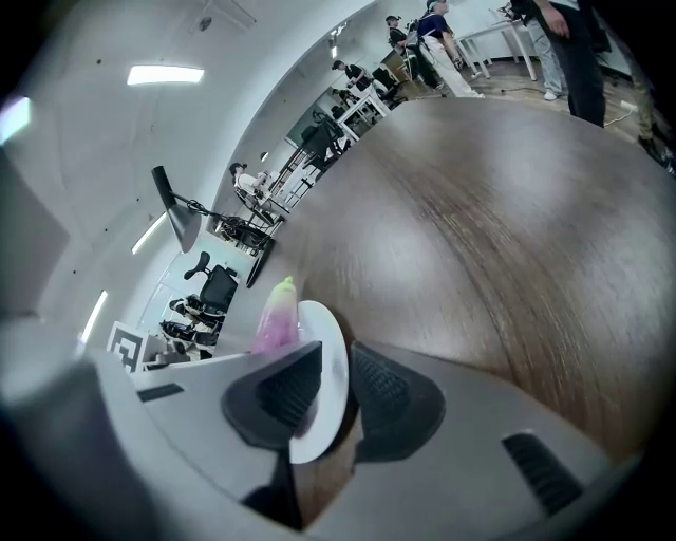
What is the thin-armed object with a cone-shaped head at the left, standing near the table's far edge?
A desk lamp
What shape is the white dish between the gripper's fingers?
It is round, though it looks like a narrow oval from this angle.
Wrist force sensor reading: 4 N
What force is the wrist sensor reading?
4 N
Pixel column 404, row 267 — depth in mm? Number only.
115
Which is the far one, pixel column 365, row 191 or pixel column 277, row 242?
pixel column 277, row 242
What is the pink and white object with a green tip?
A toy eggplant
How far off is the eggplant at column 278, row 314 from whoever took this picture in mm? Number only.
154
